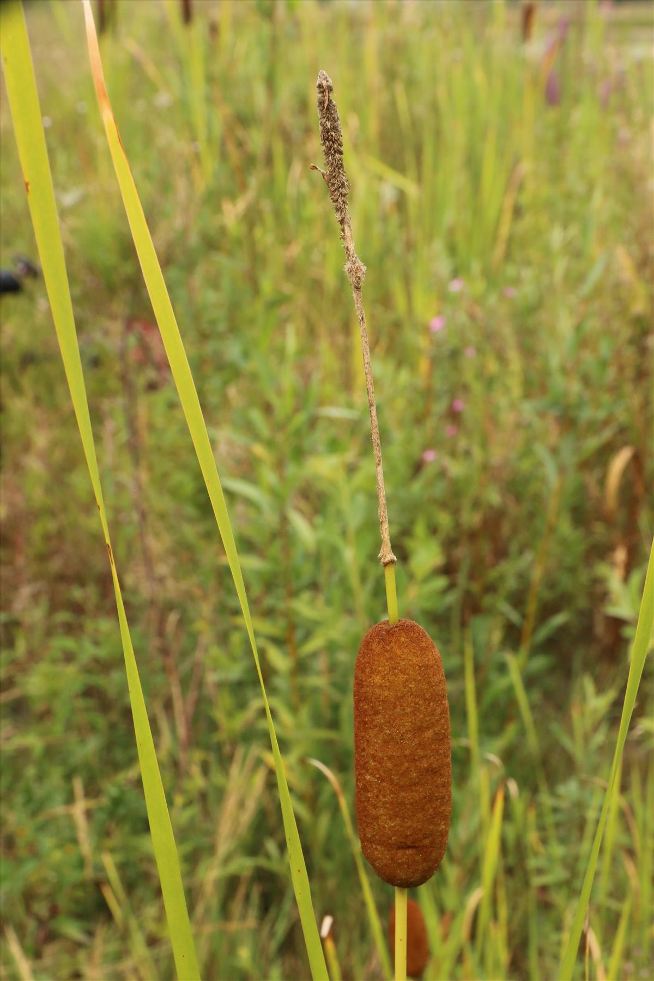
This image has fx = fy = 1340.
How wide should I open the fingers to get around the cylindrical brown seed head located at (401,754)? 1.1 inches
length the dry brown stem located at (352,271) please 5.2 inches
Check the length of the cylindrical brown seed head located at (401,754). 3.0 inches
